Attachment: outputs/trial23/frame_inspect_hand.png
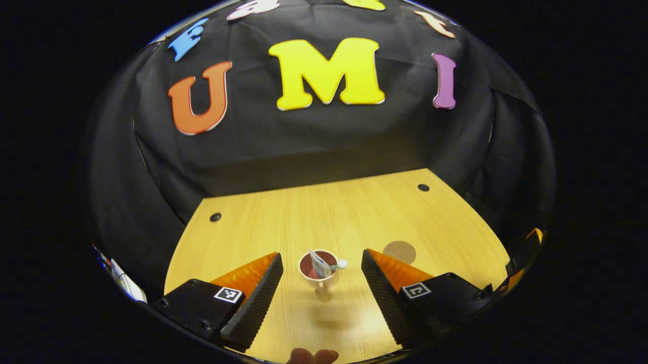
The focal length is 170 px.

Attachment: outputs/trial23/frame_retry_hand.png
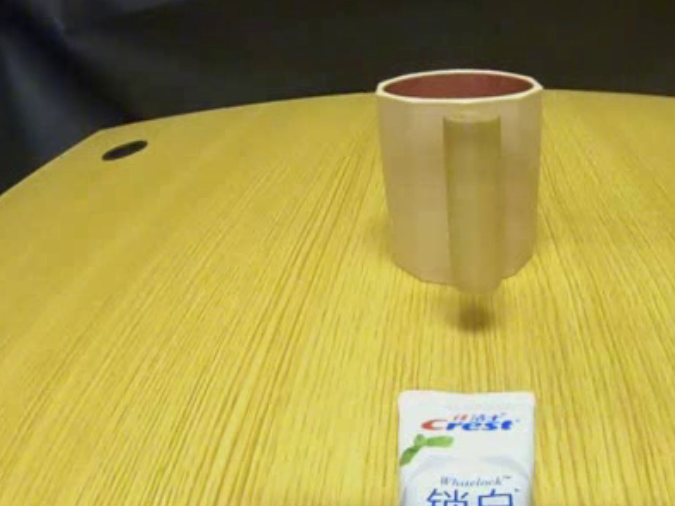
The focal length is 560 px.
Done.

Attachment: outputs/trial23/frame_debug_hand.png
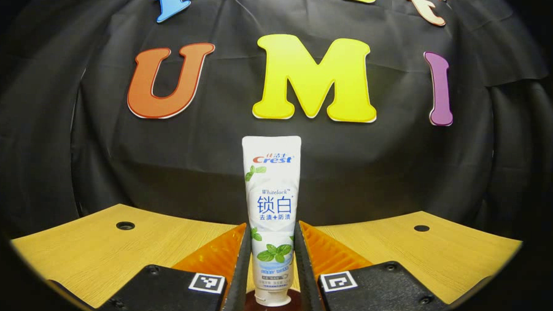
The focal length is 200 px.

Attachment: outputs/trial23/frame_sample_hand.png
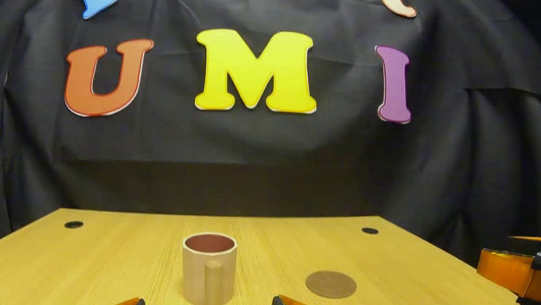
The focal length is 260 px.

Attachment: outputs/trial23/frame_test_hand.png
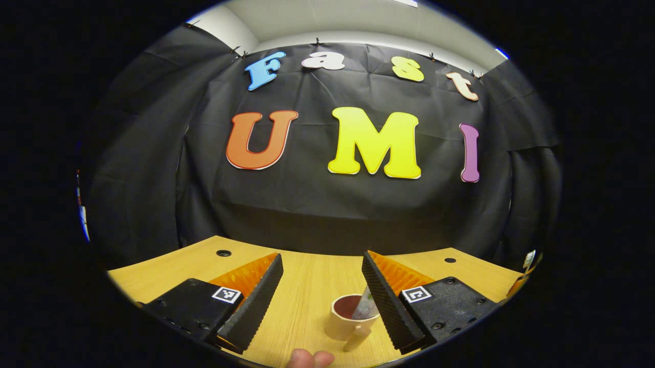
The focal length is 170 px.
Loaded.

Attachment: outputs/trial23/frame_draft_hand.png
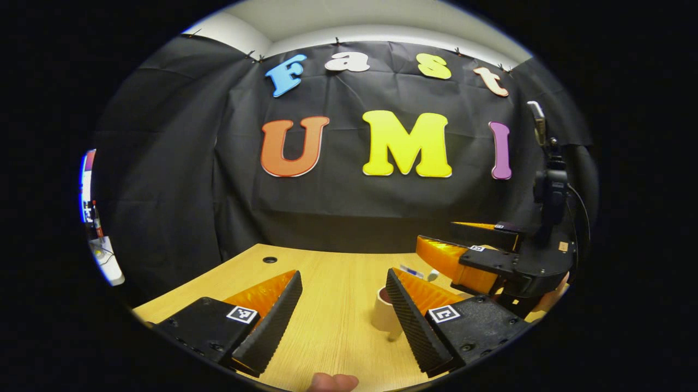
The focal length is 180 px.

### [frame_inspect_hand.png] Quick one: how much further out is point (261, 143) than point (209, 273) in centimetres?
19.9cm.

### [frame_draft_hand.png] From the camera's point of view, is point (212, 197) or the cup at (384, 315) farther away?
Point (212, 197).

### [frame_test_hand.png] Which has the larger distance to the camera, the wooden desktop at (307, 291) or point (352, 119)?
Point (352, 119).

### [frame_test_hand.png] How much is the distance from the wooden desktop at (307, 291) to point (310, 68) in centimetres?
94.6cm.

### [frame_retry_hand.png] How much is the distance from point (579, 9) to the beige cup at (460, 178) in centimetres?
46.3cm.

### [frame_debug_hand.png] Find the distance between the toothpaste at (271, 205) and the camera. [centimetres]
11.9cm.

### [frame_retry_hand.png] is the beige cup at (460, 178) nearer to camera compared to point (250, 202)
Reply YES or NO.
YES.

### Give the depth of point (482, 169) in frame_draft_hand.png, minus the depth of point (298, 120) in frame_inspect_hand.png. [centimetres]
9.1cm.

